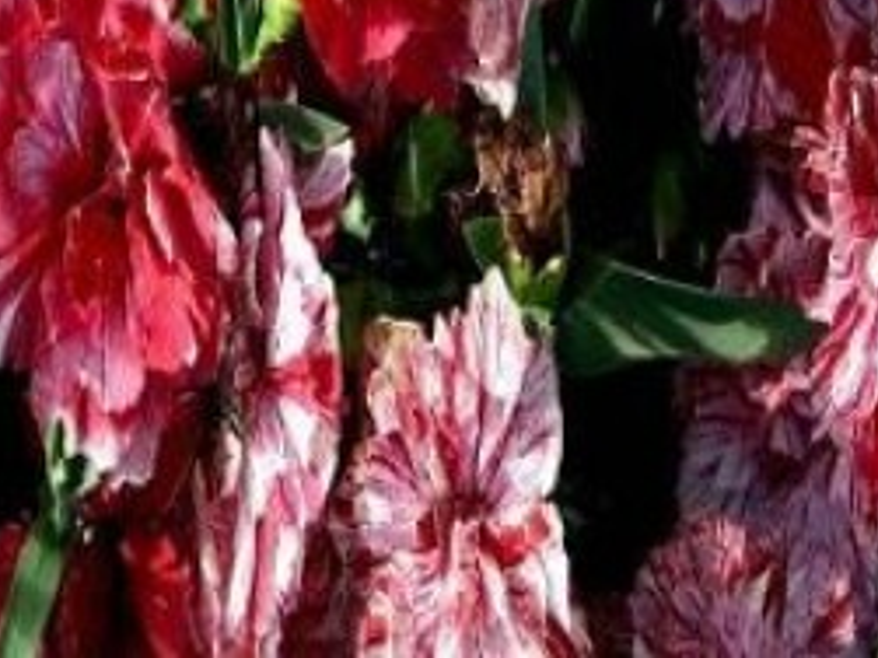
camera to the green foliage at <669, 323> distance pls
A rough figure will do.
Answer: Approx. 0.73 m.
